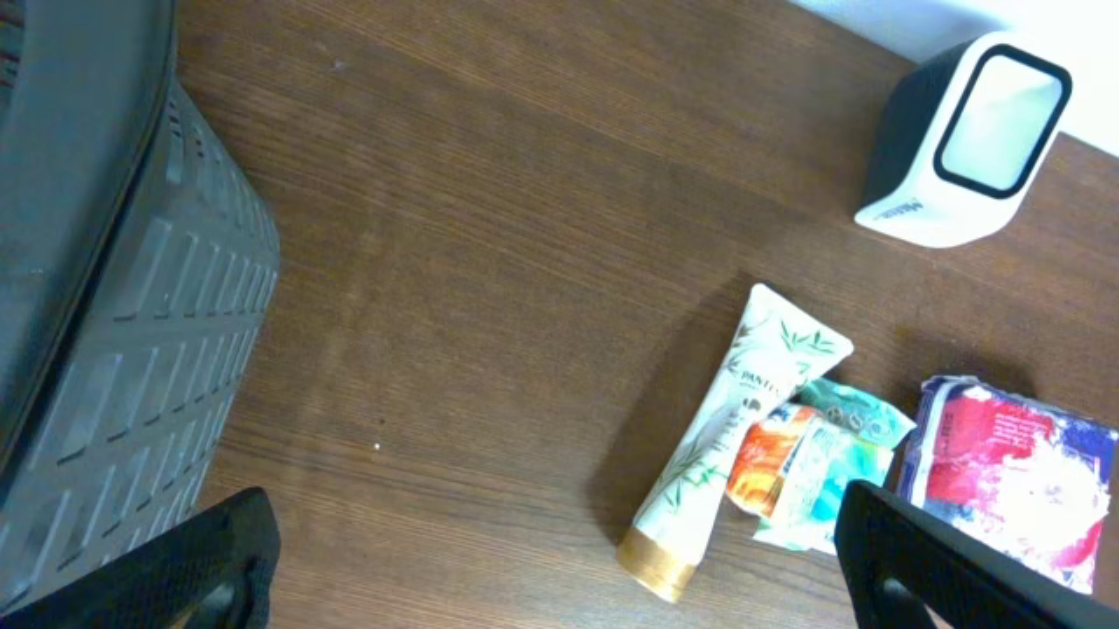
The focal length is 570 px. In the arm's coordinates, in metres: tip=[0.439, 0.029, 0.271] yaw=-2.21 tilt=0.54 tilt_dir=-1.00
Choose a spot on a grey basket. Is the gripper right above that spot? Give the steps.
Grey basket: at (123, 427)
Where the gripper would land: (470, 385)
Gap right in the picture ≈ -0.111 m
Gap up in the picture ≈ 0.003 m
Picture right, in the arm's axes = (cos(yaw), sin(yaw)) = (cos(-2.21), sin(-2.21)) = (-0.597, -0.803)
Picture up, in the arm's axes = (-sin(yaw), cos(yaw)) = (0.803, -0.597)
Move = gap right * picture right + gap up * picture up = -0.111 * (-0.597, -0.803) + 0.003 * (0.803, -0.597) = (0.069, 0.087) m
Goal = tip + move = (0.439, 0.029) + (0.069, 0.087) = (0.508, 0.116) m
Length of the move = sqrt(0.069^2 + 0.087^2) = 0.111 m
Lined up (within 0.02 m)? 0.111 >= 0.02, so no
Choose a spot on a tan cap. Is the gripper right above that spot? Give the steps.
Tan cap: at (658, 568)
Where the gripper would land: (470, 385)
Gap right in the picture ≈ 0.117 m
Gap up in the picture ≈ -0.112 m
Picture right, in the arm's axes = (cos(yaw), sin(yaw)) = (cos(-2.21), sin(-2.21)) = (-0.597, -0.803)
Picture up, in the arm's axes = (-sin(yaw), cos(yaw)) = (0.803, -0.597)
Move = gap right * picture right + gap up * picture up = 0.117 * (-0.597, -0.803) + (-0.112) * (0.803, -0.597) = (-0.160, -0.027) m
Goal = tip + move = (0.439, 0.029) + (-0.160, -0.027) = (0.279, 0.002) m
Length of the move = sqrt((-0.160)^2 + (-0.027)^2) = 0.162 m
Lined up (within 0.02 m)? 0.162 >= 0.02, so no
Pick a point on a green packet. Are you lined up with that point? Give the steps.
Green packet: at (852, 409)
Where the gripper would land: (470, 385)
Gap right in the picture ≈ 0.259 m
Gap up in the picture ≈ -0.015 m
Picture right, in the arm's axes = (cos(yaw), sin(yaw)) = (cos(-2.21), sin(-2.21)) = (-0.597, -0.803)
Picture up, in the arm's axes = (-sin(yaw), cos(yaw)) = (0.803, -0.597)
Move = gap right * picture right + gap up * picture up = 0.259 * (-0.597, -0.803) + (-0.015) * (0.803, -0.597) = (-0.167, -0.199) m
Goal = tip + move = (0.439, 0.029) + (-0.167, -0.199) = (0.272, -0.170) m
Length of the move = sqrt((-0.167)^2 + (-0.199)^2) = 0.260 m
Lined up (within 0.02 m)? 0.260 >= 0.02, so no
